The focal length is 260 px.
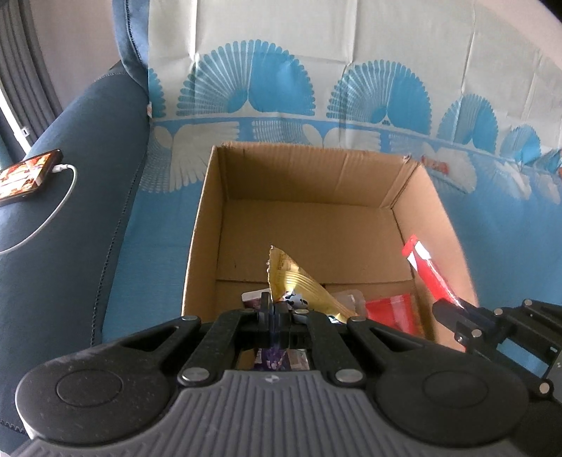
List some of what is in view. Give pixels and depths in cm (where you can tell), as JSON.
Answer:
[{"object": "red packet", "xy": [390, 309], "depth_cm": 26.9}, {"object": "open cardboard box", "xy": [309, 172], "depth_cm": 34.5}, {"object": "red-and-white snack packet", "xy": [427, 267], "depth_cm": 17.2}, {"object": "gold snack packet", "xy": [299, 281], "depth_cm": 14.4}, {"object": "small red-and-white snack", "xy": [436, 165], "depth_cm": 50.1}, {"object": "phone", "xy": [25, 176]}]

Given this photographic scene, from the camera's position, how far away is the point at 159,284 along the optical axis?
1.099ft

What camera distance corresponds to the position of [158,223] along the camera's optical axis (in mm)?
392

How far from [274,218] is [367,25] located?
0.446 m

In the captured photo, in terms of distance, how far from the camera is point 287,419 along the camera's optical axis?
45mm

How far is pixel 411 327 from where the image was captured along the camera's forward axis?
25.2 cm

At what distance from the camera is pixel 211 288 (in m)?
0.292

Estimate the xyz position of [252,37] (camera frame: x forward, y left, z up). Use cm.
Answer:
(39.4, 4.1, 37.8)

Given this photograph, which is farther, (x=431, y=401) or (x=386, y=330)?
(x=386, y=330)

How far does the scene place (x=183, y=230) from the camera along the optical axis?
0.385 meters

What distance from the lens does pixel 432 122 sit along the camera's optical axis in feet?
1.675

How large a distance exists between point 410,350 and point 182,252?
13.64 inches

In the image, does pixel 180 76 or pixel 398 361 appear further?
pixel 180 76

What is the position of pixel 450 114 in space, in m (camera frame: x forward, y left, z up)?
(0.496, -0.443, 0.305)

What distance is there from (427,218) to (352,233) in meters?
0.112

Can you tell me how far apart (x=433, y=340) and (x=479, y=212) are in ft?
1.183

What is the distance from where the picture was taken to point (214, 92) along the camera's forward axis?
44.9cm

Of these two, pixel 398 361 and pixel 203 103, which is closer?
pixel 398 361
